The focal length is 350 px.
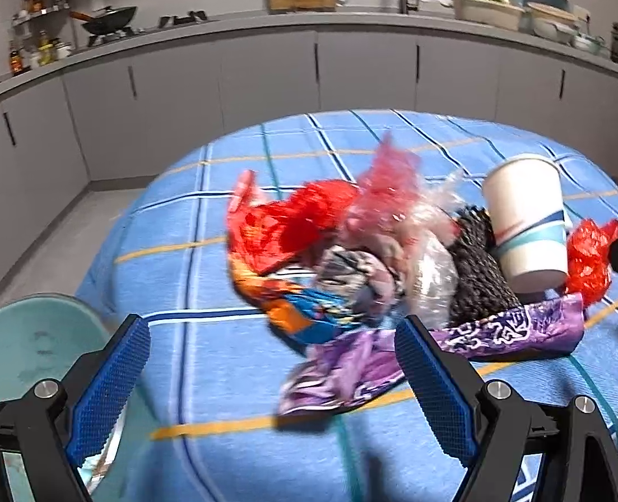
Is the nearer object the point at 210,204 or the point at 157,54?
the point at 210,204

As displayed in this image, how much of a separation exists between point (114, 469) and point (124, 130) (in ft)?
5.447

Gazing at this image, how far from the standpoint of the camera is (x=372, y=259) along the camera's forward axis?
0.211m

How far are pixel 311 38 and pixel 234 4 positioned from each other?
723 mm

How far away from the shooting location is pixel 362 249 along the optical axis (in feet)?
0.749

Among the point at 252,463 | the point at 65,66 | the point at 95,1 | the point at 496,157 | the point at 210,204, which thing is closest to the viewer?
the point at 252,463

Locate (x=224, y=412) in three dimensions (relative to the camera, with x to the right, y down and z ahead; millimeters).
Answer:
(-40, 82, 158)

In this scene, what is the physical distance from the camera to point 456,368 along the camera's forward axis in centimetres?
8.2

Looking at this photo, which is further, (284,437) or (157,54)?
(157,54)

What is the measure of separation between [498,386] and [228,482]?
13.4 cm

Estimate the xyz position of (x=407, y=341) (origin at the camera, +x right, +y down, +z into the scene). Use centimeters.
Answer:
(3.1, 2.9, 10.5)

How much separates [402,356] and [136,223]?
286 mm

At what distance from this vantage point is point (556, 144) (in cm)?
42.3

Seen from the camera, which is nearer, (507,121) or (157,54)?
(157,54)

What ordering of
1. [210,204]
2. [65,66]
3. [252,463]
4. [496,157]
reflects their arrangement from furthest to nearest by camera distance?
[65,66] > [496,157] > [210,204] > [252,463]

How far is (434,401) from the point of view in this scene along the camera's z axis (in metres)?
0.083

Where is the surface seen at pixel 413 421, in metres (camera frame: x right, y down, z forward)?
(0.054, 0.085, 0.153)

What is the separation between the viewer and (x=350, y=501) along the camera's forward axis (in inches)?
4.94

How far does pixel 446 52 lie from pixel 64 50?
73.98 inches

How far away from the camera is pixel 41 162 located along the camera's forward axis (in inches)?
46.50

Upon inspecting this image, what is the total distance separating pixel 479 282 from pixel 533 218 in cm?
6.3

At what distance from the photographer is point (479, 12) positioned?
3.846 ft

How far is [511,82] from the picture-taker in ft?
4.183
